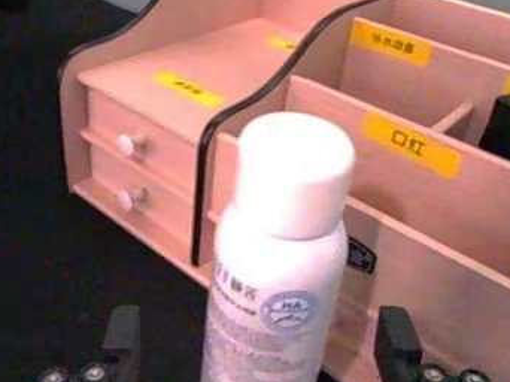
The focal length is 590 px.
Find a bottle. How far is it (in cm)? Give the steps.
Location: (281, 233)
Edges: (214, 276), (338, 290)
Apparent size = sqrt((338 - 214)**2 + (290 - 276)**2) = 125 px
Actual size ~ 4.0 cm
Depth = focal length * actual size / apparent size = 590 * 4.0 / 125 = 18.9 cm
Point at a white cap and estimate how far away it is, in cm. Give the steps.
Location: (297, 158)
Edges: (288, 238), (300, 113)
Apparent size = sqrt((300 - 288)**2 + (238 - 113)**2) = 126 px
Actual size ~ 3.9 cm
Depth = focal length * actual size / apparent size = 590 * 3.9 / 126 = 18.3 cm
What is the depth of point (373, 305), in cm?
25.4
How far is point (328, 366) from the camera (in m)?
0.27
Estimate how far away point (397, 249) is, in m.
0.23
